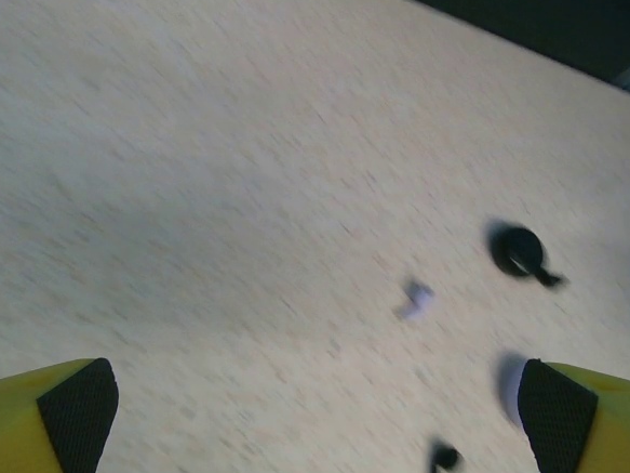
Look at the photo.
1. Ranking the surface at [169, 184] and the surface at [62, 391] by distance from the camera, which comes out farther?
surface at [169, 184]
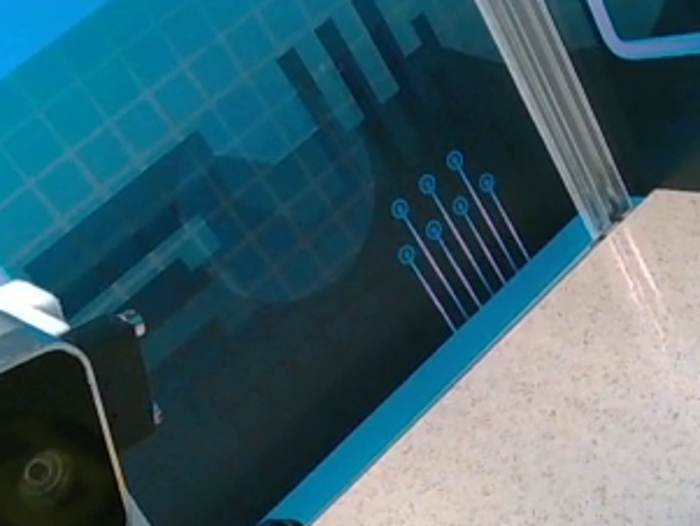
2. Ranking the surface at [626, 124] and the surface at [50, 112] by distance from the camera, which comes out farther?
surface at [626, 124]
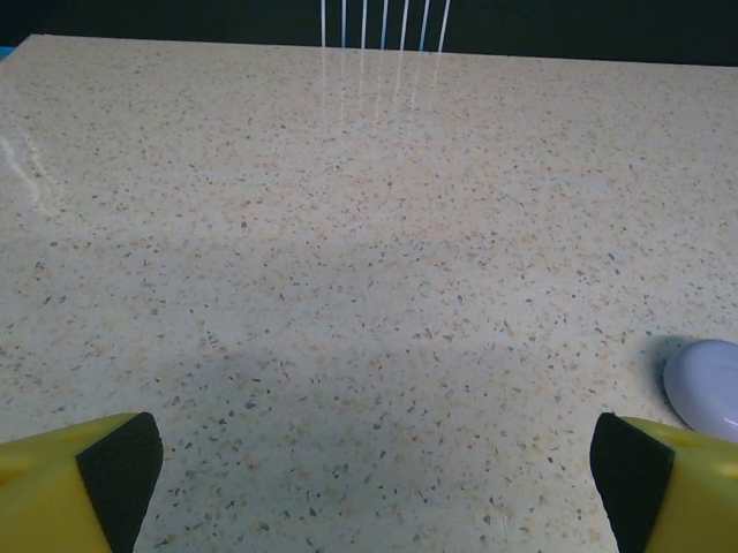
3. Ranking the surface at [635, 191] and the surface at [121, 323] by distance from the camera, which comes out farther?
surface at [635, 191]
